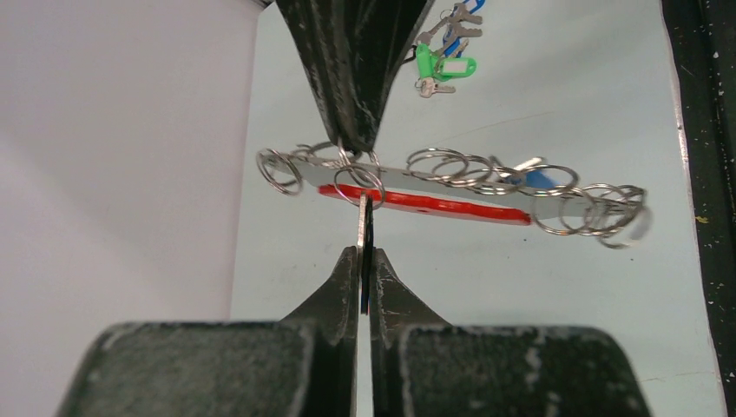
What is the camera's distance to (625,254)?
1.044ft

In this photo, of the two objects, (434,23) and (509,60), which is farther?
(434,23)

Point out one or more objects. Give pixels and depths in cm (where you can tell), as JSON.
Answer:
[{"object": "bright green tag", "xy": [444, 66], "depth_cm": 47.0}, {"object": "blue tag", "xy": [538, 180]}]

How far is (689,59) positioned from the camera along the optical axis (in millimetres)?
312

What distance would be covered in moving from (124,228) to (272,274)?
25.1 centimetres

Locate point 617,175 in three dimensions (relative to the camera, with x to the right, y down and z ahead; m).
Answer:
(0.221, -0.030, 0.332)

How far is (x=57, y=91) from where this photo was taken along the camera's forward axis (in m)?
0.565

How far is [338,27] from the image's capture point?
0.112 m

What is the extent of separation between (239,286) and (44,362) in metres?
0.290

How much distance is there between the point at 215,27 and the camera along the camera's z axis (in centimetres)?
77.5

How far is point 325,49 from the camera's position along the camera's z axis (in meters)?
0.118

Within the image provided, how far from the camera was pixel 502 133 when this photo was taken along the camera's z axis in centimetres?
41.0

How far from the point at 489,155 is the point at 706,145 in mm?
183

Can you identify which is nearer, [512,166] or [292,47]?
[512,166]

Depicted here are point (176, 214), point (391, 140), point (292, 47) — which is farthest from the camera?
point (292, 47)

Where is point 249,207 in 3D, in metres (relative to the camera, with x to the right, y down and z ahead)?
(-0.237, -0.004, 0.731)

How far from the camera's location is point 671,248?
299mm

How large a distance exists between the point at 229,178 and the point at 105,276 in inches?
10.83
